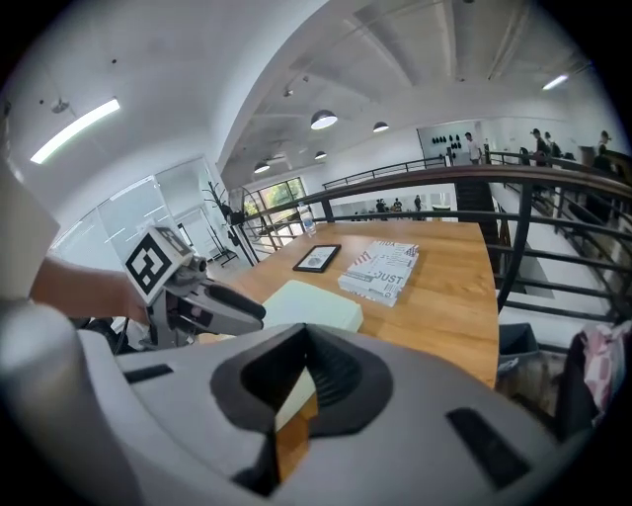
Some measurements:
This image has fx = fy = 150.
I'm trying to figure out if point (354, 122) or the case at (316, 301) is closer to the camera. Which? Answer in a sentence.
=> Pretty sure it's the case at (316, 301).
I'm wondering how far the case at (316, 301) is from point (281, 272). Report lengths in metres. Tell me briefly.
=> ~0.349 meters
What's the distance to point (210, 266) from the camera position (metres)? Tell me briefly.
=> 4.259 meters.
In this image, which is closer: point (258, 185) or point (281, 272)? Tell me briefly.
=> Point (281, 272).
